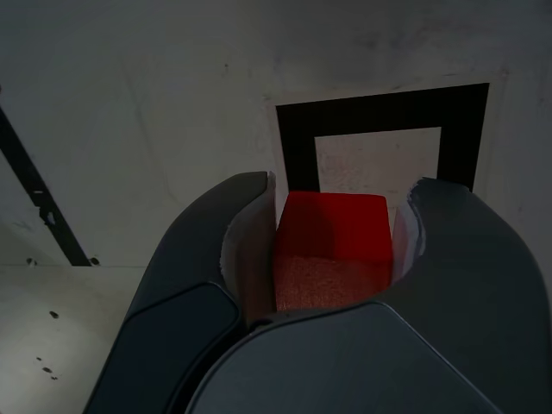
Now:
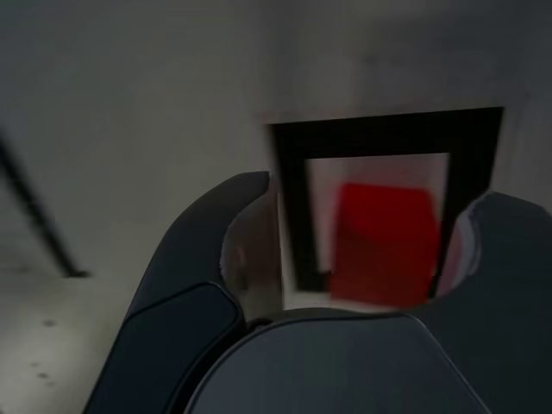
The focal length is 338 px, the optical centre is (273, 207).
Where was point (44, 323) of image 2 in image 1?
[48, 315]
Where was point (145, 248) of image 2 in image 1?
[152, 233]
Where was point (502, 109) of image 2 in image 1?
[488, 85]
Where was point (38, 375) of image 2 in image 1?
[42, 369]
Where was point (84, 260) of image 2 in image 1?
[89, 249]
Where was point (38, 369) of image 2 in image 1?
[41, 363]
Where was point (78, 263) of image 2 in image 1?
[84, 252]
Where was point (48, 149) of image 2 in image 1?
[55, 138]
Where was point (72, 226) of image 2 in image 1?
[78, 215]
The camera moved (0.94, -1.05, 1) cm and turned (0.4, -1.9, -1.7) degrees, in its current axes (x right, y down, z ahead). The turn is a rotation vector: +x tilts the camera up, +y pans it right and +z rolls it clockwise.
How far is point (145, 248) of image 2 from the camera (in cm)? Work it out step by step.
Same point in image 1: (152, 233)
Lens distortion: small
With the camera's turn undone = (152, 233) rotated by (-0.4, 1.9, 1.7) degrees = (164, 232)
Shift in x = 164 - 145 = 19 px
Pixels from centre = 164 - 273 = -109 px
Depth = (focal length * move right - pixels from centre * move ahead) / shift = (338 * 0.94 - (-109) * 1) / 19 = (317.72 - (-109)) / 19 = 426.72 / 19 = 22.5 cm
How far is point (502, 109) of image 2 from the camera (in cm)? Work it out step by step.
Same point in image 1: (488, 85)
Lens distortion: small
With the camera's turn undone = (488, 85) rotated by (-0.4, 1.9, 1.7) degrees = (507, 92)
Shift in y = 92 - 109 = -17 px
Pixels from centre = 92 - 207 = -115 px
Depth = (focal length * move down - pixels from centre * move ahead) / shift = (338 * (-1.05) - (-115) * 1) / (-17) = (-354.9 - (-115)) / (-17) = -239.9 / (-17) = 14.1 cm
